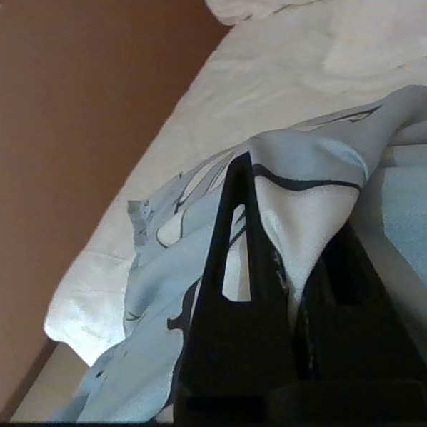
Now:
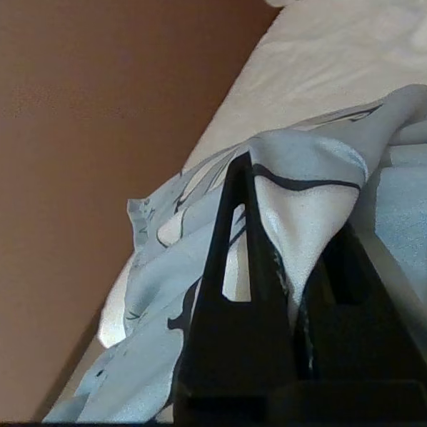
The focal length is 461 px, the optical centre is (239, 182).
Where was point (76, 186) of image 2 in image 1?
[47, 191]
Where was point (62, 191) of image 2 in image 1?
[34, 195]
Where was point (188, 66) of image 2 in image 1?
[160, 75]
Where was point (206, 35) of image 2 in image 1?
[178, 46]
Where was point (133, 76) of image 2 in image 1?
[105, 86]
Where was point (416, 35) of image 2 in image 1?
[326, 60]
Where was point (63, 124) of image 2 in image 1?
[35, 133]
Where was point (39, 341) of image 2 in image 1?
[11, 336]
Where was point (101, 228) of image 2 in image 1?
[73, 230]
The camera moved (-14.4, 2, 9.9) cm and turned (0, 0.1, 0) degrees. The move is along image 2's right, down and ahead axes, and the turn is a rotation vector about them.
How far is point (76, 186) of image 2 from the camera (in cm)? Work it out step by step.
Same point in image 1: (47, 191)
Lens distortion: small
Corrected for the turn = (47, 191) rotated by (0, -0.1, 0) degrees = (46, 191)
Parallax in x = 46 - 76 = -30 px
Pixels from centre = 46 - 239 = -193 px
Depth = (focal length * move right - pixels from centre * move ahead) / parallax = (461 * (-14.4) - (-193) * 9.9) / (-30) = (-6638.4 - (-1910.7)) / (-30) = -4727.7 / (-30) = 157.6 cm
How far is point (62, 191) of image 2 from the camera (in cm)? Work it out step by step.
Same point in image 1: (34, 195)
Lens distortion: small
Corrected for the turn = (34, 195) rotated by (0, -0.1, 0) degrees = (33, 195)
Parallax in x = 33 - 62 = -29 px
Pixels from centre = 33 - 239 = -206 px
Depth = (focal length * move right - pixels from centre * move ahead) / parallax = (461 * (-14.4) - (-206) * 9.9) / (-29) = (-6638.4 - (-2039.4)) / (-29) = -4599 / (-29) = 158.6 cm
